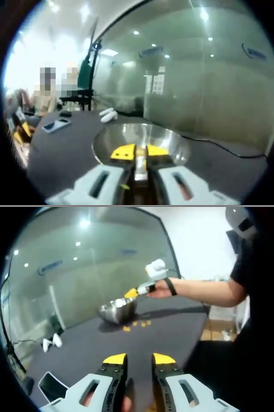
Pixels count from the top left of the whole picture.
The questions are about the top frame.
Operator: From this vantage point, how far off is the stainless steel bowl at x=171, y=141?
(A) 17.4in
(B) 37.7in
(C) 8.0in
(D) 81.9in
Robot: (C)
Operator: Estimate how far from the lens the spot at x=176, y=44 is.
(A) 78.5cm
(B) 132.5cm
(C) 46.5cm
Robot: (C)
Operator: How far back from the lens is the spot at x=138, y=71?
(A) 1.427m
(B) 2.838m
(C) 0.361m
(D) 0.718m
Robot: (D)
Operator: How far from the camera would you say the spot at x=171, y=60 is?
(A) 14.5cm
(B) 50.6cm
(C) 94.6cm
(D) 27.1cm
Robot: (B)
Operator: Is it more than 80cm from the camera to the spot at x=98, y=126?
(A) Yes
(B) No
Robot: (B)
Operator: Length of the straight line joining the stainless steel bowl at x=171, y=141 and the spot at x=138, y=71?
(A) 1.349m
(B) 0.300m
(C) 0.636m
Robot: (C)
